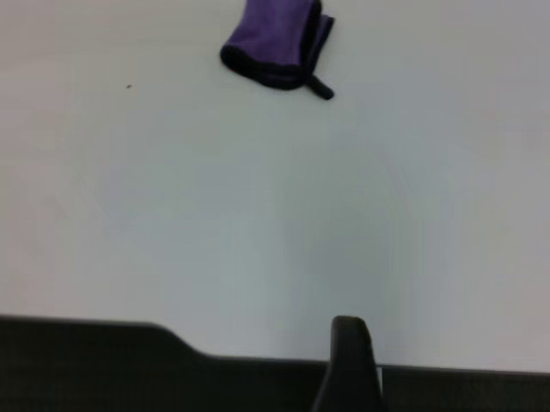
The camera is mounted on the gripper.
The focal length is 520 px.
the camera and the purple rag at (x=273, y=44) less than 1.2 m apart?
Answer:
Yep
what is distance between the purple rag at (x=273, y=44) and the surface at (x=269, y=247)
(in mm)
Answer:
approx 225 mm
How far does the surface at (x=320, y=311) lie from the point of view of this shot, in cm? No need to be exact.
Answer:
It's about 47 cm away.
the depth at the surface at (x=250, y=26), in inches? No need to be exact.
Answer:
I'd say 23 in.
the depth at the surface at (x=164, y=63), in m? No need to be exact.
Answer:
The surface at (x=164, y=63) sits about 0.58 m away.
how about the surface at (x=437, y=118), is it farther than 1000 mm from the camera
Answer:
Nope
